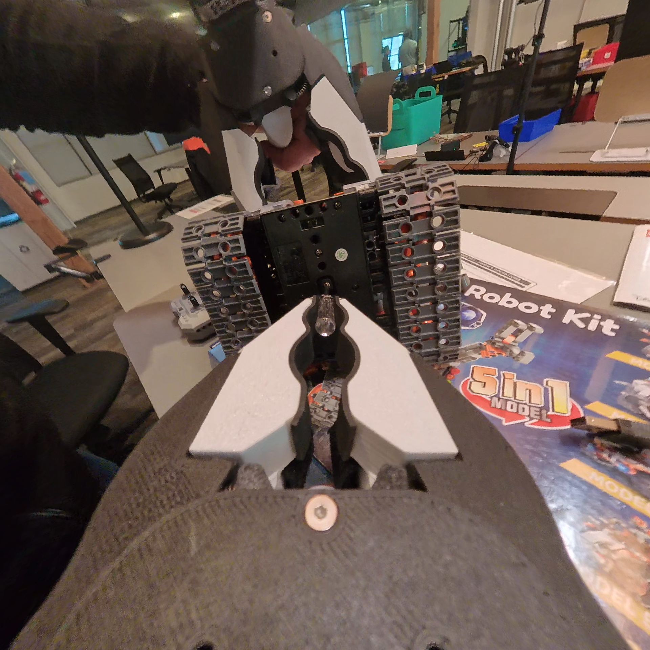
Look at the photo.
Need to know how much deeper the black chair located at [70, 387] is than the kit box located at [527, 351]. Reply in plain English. The black chair located at [70, 387] is 85.5 cm farther back.
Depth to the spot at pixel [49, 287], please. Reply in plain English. Depth: 351.8 cm.
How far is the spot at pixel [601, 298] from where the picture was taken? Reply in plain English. The depth is 28.4 cm.
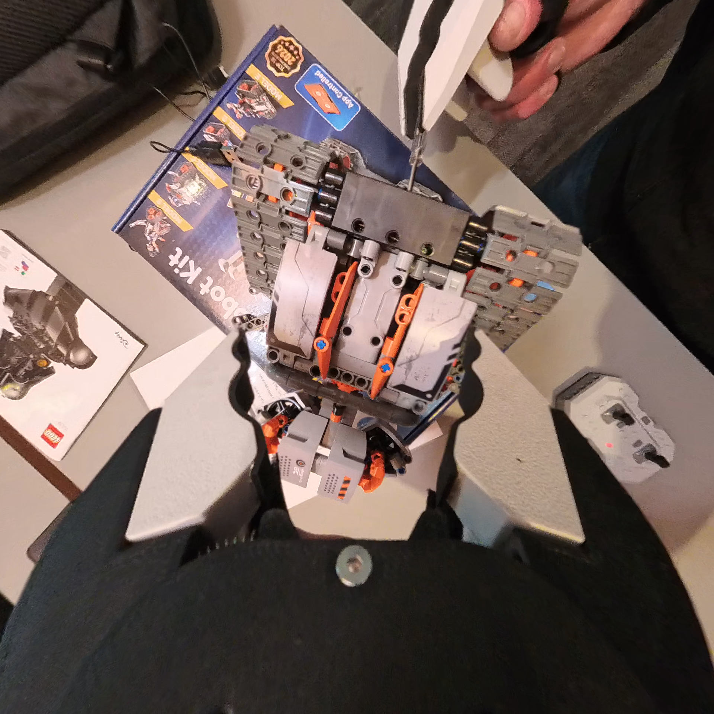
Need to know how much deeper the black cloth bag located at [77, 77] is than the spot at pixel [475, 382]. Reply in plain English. The black cloth bag located at [77, 77] is 15.2 cm farther back.
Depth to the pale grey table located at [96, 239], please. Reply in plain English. Depth: 32.3 cm.
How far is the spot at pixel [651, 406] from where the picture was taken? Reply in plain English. The depth is 30.9 cm.
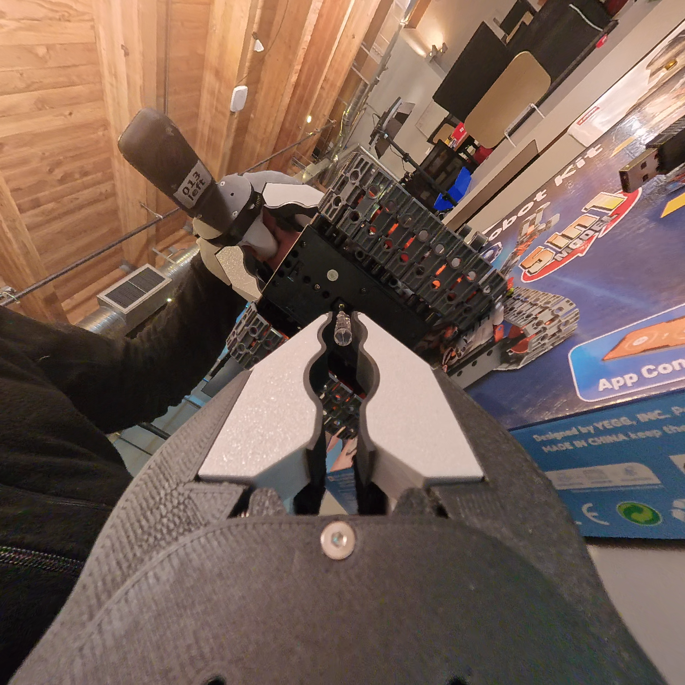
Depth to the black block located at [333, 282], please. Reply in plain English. Depth: 18.4 cm.
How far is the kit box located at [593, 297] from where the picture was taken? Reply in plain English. The depth is 12.4 cm.
